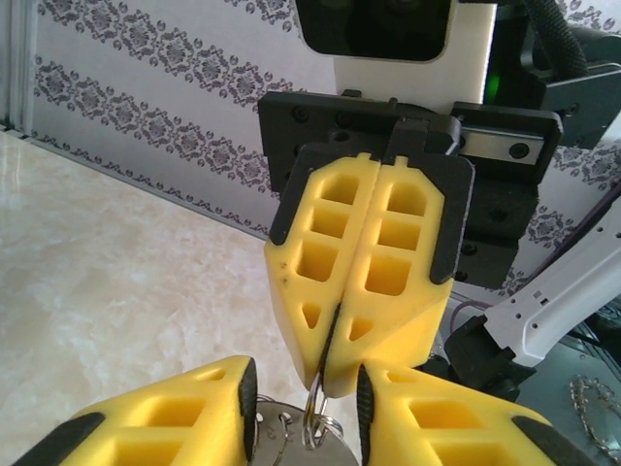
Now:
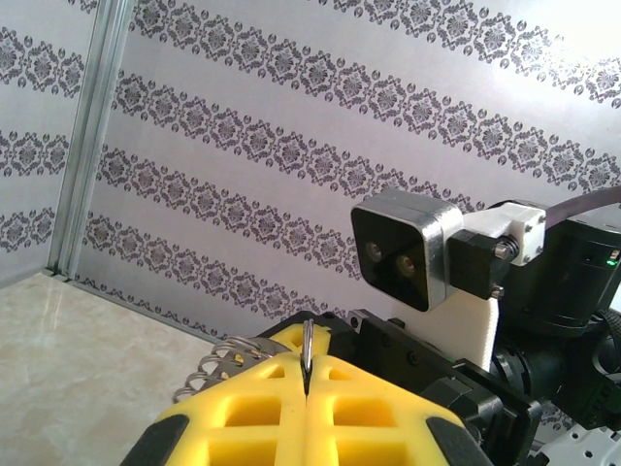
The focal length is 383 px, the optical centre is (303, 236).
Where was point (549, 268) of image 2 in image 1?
moved
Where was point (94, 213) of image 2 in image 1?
[43, 58]
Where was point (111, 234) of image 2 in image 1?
[67, 85]
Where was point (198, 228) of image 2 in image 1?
[168, 84]
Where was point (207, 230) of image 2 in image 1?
[178, 87]
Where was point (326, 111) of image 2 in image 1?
out of view
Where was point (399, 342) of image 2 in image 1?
moved
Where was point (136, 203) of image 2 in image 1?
[93, 49]
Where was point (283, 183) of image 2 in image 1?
[266, 36]
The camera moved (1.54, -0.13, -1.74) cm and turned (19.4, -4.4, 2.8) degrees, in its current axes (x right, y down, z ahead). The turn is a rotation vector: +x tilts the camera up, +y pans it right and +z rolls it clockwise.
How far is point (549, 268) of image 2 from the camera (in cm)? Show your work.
In image 1: it moved, so can't triangulate
Estimated depth ≈ 18.7 cm
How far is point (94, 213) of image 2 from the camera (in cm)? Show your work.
In image 1: (43, 58)
Lens distortion: small
With the camera's turn undone = (43, 58) rotated by (-19.4, 4.4, -2.8) degrees = (99, 214)
Disparity in x = 99 - 94 = 5 px, too small to triangulate
Estimated depth ≈ 72.3 cm
